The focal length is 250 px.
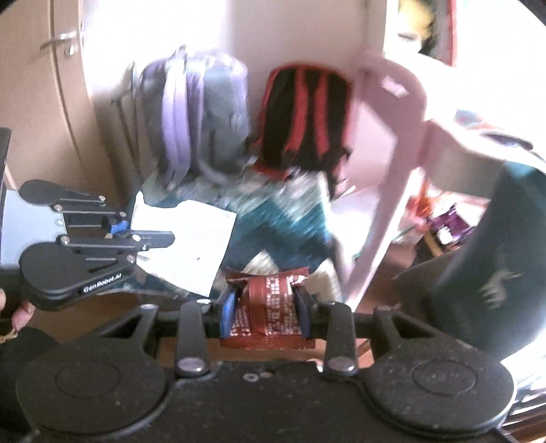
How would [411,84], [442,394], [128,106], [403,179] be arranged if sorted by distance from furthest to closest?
1. [128,106]
2. [403,179]
3. [411,84]
4. [442,394]

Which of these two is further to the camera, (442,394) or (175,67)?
(175,67)

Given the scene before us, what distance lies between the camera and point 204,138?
0.684 meters

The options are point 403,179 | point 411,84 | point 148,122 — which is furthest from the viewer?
point 148,122

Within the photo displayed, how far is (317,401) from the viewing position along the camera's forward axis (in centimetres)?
4.6

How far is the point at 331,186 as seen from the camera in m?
0.799

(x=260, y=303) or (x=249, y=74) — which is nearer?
(x=260, y=303)

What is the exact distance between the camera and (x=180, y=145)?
634mm

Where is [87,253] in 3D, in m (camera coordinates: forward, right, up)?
(0.140, -0.121, -0.014)

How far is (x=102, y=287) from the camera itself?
0.134 m

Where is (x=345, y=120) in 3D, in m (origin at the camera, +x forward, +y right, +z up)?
(0.707, 0.243, 0.346)

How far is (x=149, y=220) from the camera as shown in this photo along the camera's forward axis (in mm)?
200

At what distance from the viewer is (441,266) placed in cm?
46.6

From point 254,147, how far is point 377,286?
72.9cm

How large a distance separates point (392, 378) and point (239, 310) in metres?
0.090

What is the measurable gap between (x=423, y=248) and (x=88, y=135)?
1.350 meters

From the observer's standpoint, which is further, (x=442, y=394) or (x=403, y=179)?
(x=403, y=179)

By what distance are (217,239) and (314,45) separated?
2.396 feet

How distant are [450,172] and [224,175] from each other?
64.5 centimetres

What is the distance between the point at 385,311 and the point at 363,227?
2.491 feet

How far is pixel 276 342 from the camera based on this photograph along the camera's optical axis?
121 millimetres

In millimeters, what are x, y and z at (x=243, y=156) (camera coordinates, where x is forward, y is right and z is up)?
(761, -71, 234)

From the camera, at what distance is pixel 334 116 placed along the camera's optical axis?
2.298 ft
